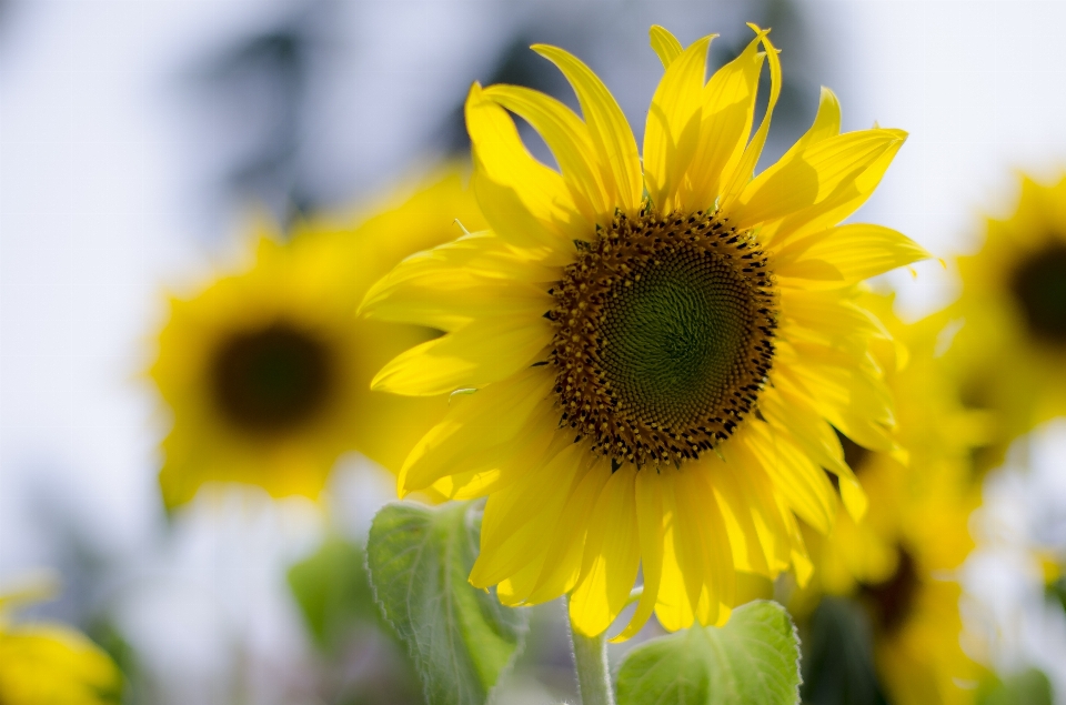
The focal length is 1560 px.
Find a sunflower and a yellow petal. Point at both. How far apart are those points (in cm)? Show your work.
Sunflower: pixel (647, 341), depth ≈ 47.5 cm
Yellow petal: pixel (460, 284), depth ≈ 43.3 cm
Difference across the image ≈ 5.7 cm
Depth difference = 47.5 - 43.3 = 4.2 cm
Straight-line distance = sqrt(difference across the image^2 + depth difference^2) = sqrt(5.7^2 + 4.2^2) = 7.1 cm
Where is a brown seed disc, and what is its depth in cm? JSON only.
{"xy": [662, 336], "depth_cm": 47.6}
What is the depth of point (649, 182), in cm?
44.9
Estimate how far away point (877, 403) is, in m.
0.46
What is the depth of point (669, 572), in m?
0.45
